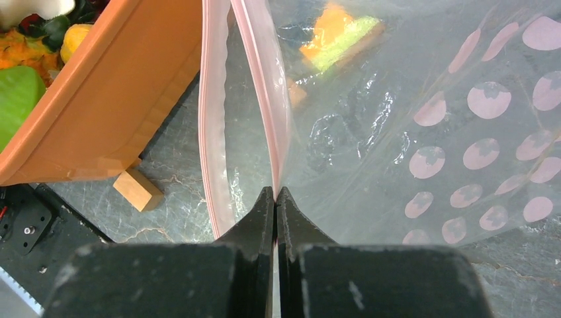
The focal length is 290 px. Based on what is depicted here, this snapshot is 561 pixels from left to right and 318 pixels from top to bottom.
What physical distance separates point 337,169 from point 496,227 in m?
0.17

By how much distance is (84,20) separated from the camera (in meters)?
0.33

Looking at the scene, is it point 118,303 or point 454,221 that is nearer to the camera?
point 118,303

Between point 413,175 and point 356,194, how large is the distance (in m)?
0.06

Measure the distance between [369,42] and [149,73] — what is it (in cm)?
22.7

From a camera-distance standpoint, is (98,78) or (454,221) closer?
(98,78)

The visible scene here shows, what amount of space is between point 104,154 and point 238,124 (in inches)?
5.65

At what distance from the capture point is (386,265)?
3.3cm

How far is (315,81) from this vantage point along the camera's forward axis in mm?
315

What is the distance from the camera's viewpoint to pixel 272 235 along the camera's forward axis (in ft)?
0.28

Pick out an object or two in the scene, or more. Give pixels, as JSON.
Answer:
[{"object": "zipper", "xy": [211, 133]}]

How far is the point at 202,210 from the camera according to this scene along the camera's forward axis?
34.0cm

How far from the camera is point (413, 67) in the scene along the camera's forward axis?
0.31 metres

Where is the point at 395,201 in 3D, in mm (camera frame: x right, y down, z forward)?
(125, 44, 304)

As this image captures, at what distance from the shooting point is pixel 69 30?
0.30 m

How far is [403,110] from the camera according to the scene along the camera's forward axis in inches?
12.14

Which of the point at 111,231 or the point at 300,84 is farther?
the point at 111,231

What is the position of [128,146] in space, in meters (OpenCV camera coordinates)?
(-0.163, -0.015, 0.307)
